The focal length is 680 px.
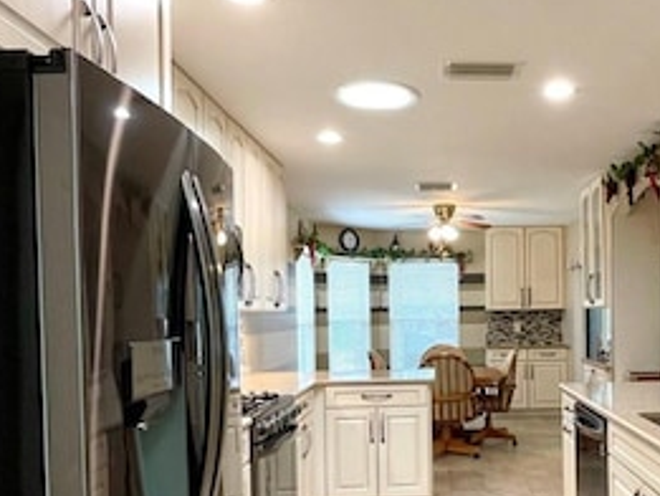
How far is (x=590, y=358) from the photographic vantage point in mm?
5703

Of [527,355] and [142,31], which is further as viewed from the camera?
[527,355]

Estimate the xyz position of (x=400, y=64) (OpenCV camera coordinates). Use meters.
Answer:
(0.35, -0.80, 3.11)

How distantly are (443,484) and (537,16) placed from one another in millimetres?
3747

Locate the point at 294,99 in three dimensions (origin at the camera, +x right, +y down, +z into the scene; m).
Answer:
(-0.13, -0.75, 3.71)

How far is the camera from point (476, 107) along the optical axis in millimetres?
3688

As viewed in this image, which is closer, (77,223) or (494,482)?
(77,223)

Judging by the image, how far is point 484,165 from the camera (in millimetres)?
5101

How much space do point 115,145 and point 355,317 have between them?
7.32 m

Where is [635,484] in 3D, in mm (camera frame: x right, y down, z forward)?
(1120, 865, 2255)

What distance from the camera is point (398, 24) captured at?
2683mm

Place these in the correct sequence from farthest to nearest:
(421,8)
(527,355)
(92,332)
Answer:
(527,355), (421,8), (92,332)

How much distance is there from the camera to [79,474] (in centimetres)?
120

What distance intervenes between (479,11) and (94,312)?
73.3 inches

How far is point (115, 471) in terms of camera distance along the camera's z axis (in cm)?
126

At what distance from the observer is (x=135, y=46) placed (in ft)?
6.75

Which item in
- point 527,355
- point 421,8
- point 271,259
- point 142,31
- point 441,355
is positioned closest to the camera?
point 142,31

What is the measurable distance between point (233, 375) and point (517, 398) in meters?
6.90

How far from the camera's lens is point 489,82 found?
3.26 m

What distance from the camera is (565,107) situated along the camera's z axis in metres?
3.57

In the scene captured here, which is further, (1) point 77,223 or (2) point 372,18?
(2) point 372,18

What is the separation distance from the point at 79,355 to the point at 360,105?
109 inches

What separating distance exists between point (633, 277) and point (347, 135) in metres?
2.32
